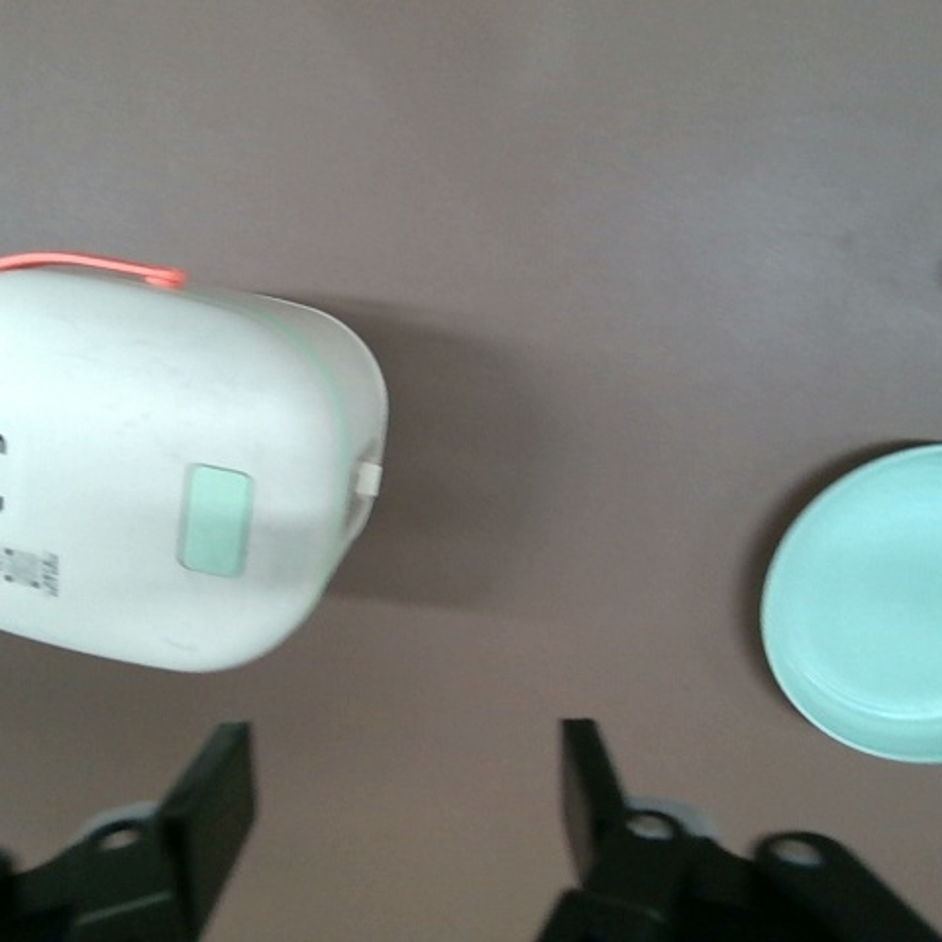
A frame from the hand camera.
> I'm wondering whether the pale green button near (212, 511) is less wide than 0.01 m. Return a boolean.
False
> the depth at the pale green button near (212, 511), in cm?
29.9 cm.
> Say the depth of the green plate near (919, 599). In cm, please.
45.2 cm.
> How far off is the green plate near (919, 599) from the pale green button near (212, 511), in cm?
40.9 cm.
